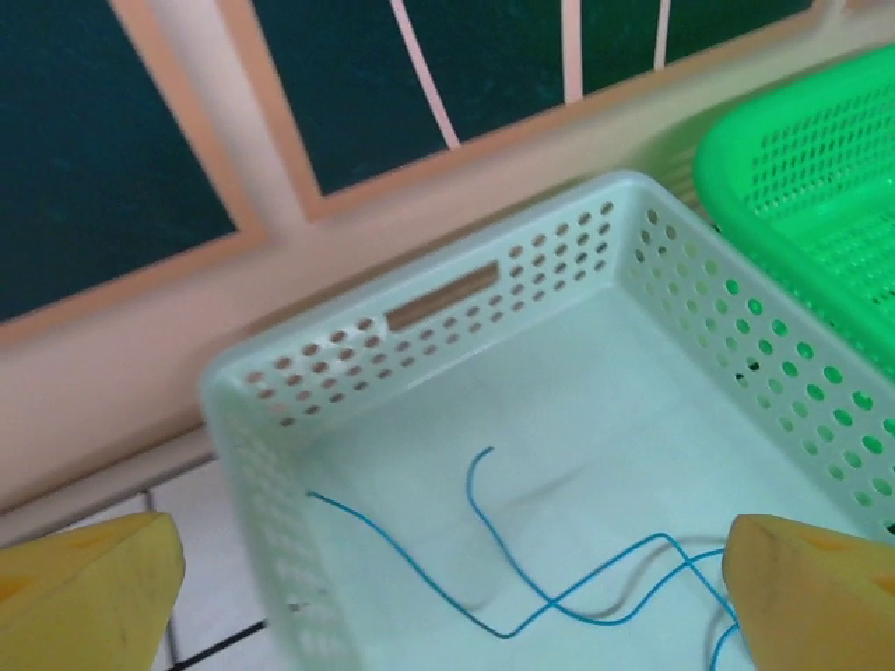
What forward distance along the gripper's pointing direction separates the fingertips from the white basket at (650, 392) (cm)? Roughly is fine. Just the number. 20
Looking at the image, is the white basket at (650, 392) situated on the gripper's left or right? right
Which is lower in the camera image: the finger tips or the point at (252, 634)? the point at (252, 634)
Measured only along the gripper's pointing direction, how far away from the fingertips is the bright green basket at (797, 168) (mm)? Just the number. 275
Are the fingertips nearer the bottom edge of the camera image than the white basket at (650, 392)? yes
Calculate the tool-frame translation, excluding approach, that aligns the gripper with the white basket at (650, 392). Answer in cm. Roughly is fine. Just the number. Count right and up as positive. +11, -9
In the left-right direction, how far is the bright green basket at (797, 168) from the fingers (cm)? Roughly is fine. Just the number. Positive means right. +21
